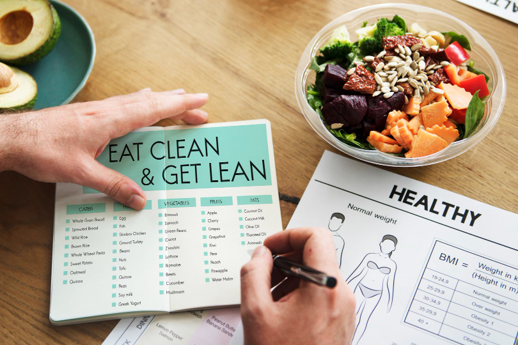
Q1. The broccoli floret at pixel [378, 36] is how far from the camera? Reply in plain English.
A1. Looking through the camera, the broccoli floret at pixel [378, 36] is about 423 mm away.

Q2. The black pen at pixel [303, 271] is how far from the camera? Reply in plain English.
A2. Looking through the camera, the black pen at pixel [303, 271] is about 322 mm away.

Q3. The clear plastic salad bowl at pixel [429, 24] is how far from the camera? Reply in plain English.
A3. Looking through the camera, the clear plastic salad bowl at pixel [429, 24] is about 455 mm away.

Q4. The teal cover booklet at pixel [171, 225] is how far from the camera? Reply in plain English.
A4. Looking through the camera, the teal cover booklet at pixel [171, 225] is about 412 mm away.

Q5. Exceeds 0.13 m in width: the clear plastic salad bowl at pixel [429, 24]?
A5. yes

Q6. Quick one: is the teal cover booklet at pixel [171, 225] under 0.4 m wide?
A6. yes

